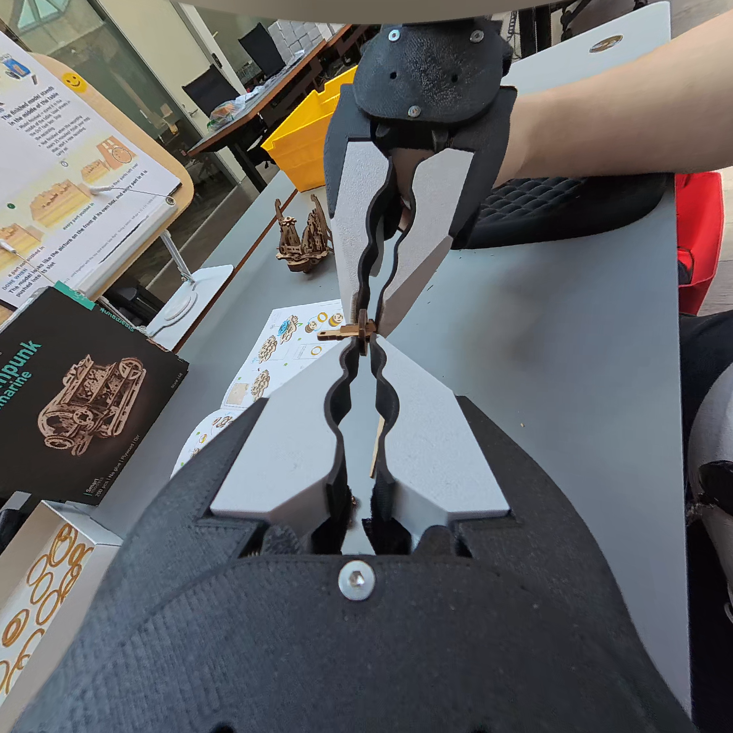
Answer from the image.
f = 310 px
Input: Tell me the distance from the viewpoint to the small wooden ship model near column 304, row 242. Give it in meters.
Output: ~0.396 meters
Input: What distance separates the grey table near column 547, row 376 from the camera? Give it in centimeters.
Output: ~21.1 centimeters
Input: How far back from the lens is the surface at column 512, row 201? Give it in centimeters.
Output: ~30.1 centimeters
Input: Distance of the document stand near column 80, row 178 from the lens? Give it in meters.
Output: ~0.417 meters
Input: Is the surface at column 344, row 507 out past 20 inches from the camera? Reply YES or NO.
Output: NO
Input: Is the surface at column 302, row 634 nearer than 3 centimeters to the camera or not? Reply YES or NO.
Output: NO
